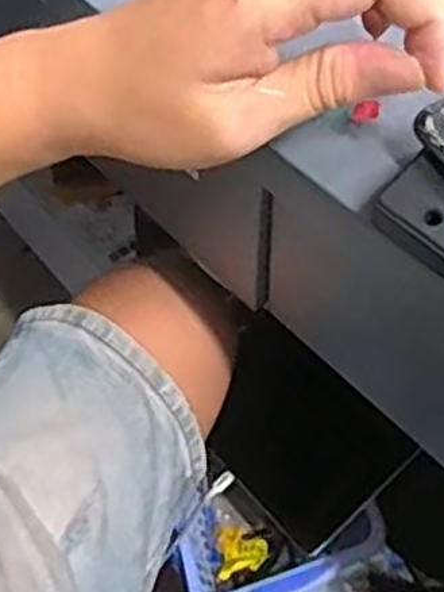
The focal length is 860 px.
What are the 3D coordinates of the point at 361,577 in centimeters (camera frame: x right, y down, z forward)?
(11.5, 23.3, 76.3)

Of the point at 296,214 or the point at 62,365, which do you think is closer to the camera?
the point at 62,365

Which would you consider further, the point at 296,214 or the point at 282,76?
the point at 296,214

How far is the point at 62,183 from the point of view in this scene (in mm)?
1044

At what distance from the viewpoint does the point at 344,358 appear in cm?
74.9

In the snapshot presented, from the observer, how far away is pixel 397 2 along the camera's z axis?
27.1 centimetres

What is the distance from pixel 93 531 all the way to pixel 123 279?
15.9 centimetres

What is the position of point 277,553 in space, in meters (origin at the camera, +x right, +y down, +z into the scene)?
(0.045, 0.214, 0.761)

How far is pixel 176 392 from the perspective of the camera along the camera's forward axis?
0.526 meters

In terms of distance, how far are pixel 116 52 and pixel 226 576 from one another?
560mm

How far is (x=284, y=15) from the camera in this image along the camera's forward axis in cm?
27.0

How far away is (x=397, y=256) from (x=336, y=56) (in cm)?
43.6

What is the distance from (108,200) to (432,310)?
0.481m

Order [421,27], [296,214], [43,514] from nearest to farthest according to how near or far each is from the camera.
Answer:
[421,27] → [43,514] → [296,214]

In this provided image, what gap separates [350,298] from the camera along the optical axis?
2.420 ft

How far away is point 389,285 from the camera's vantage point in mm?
723

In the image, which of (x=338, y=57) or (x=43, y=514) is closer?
(x=338, y=57)

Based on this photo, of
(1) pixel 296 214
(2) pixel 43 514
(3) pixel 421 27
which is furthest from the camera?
(1) pixel 296 214

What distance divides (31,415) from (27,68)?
0.815 feet

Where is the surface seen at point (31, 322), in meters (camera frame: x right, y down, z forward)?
(-0.126, 0.017, 0.566)

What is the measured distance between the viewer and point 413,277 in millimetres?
714

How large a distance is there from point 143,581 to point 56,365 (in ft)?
0.454

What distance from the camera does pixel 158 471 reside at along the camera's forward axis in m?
0.516
